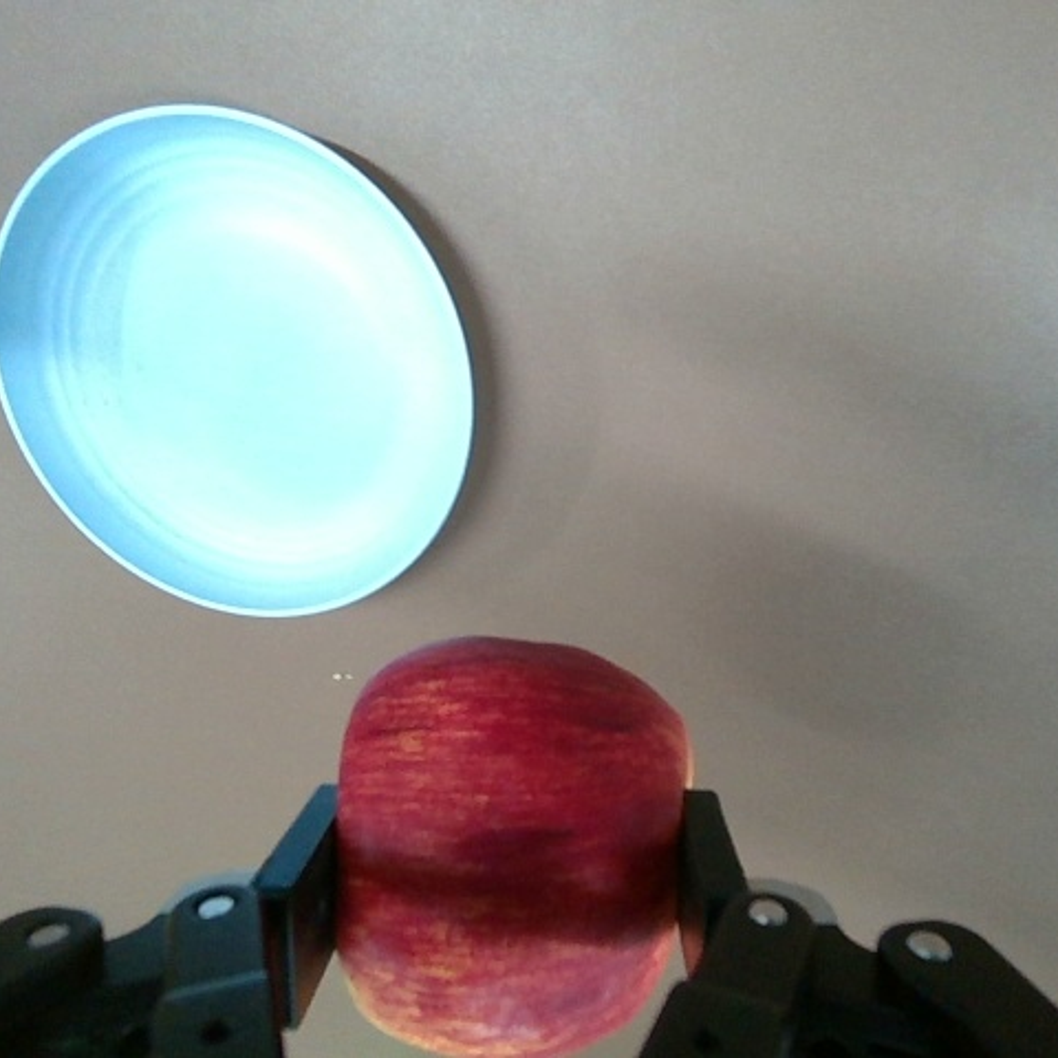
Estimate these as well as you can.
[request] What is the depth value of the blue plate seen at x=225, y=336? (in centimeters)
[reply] 34.5
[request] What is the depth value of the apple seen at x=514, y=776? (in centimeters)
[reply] 13.2
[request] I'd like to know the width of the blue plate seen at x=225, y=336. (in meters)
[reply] 0.197
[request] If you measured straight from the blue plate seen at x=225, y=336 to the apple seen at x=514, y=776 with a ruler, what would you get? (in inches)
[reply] 10.9
